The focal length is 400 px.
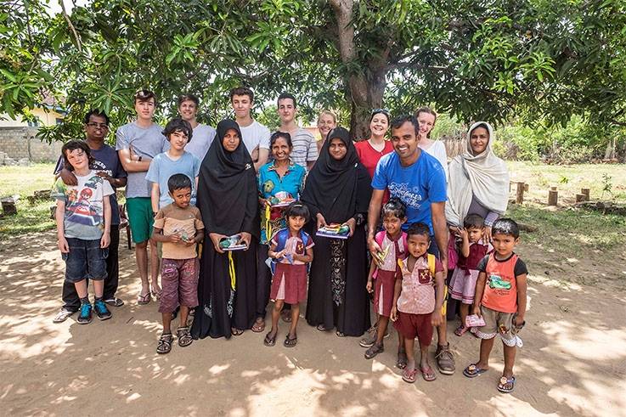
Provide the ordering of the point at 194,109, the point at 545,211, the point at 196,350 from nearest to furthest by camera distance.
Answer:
the point at 196,350, the point at 194,109, the point at 545,211

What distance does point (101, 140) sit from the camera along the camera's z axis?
12.4ft

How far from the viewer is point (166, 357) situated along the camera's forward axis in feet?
9.98

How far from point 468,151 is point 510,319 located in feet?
4.92

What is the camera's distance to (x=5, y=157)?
1977cm

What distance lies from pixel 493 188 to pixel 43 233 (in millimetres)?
7509

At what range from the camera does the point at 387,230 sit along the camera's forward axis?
2.84 metres

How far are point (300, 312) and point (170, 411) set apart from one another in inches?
62.9

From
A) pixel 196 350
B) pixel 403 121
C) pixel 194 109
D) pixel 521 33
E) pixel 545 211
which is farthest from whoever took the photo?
pixel 545 211

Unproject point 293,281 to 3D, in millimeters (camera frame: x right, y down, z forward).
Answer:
(-156, 582, 3176)

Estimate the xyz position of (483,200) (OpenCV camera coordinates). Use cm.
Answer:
(145, -6, 338)

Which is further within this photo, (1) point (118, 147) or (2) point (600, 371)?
(1) point (118, 147)

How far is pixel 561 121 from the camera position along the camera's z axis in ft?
18.3

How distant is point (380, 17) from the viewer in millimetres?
3957

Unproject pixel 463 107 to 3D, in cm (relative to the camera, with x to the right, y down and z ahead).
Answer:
(201, -135, 534)

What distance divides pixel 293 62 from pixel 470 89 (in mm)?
2479

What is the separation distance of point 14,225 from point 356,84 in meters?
7.27

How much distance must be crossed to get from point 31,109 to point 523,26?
5176 millimetres

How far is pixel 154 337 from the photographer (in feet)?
11.0

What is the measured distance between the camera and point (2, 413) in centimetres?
242

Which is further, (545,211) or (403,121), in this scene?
(545,211)

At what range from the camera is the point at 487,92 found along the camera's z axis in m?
5.45
